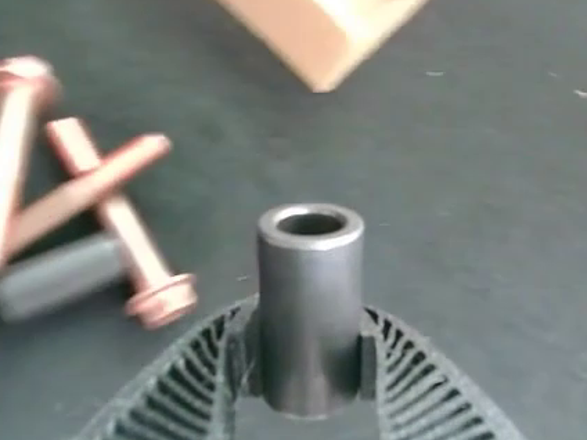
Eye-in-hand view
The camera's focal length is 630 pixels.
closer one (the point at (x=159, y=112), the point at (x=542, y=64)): the point at (x=159, y=112)
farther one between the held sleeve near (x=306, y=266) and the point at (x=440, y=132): the point at (x=440, y=132)
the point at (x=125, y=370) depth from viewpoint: 21.2 centimeters
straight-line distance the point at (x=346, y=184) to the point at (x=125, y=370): 11.4 centimeters
